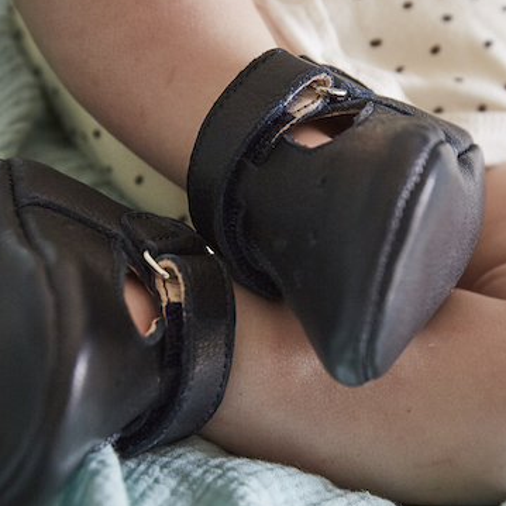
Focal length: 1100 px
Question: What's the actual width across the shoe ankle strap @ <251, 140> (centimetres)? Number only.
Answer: 1.6

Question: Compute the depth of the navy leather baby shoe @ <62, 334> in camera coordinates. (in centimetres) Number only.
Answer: 23.3

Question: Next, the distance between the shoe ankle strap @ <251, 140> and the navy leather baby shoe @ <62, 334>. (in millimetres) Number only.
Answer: 62

